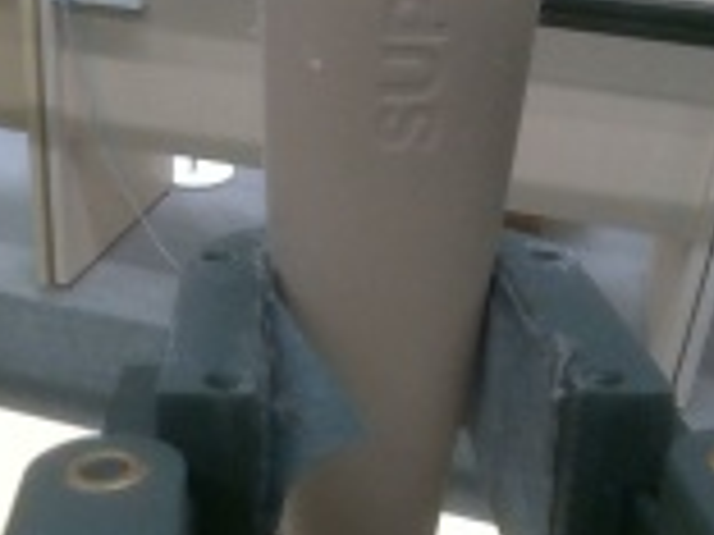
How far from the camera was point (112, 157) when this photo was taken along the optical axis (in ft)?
6.815

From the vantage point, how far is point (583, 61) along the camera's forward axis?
1.534 meters

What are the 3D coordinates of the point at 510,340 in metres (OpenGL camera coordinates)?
(0.014, -0.007, -0.091)

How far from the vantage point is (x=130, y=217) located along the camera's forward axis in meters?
2.214

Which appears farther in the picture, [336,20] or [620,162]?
[620,162]

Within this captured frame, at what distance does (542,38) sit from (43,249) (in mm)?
1079

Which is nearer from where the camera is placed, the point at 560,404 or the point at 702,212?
the point at 560,404

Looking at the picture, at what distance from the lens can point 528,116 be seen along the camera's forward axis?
1.596m

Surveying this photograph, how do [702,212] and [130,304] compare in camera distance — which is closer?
[702,212]

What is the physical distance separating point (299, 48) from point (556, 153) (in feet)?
5.157

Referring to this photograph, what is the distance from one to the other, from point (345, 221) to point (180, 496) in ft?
0.101

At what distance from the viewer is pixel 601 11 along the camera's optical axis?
3.718ft

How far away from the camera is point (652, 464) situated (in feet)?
0.257

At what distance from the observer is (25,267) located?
211.6cm

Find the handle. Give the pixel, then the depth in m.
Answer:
(414, 107), 0.084 m

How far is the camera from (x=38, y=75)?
5.838 ft

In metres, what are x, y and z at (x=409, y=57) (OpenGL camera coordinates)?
(0.004, 0.017, -0.082)

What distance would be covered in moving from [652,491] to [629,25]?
1112 millimetres
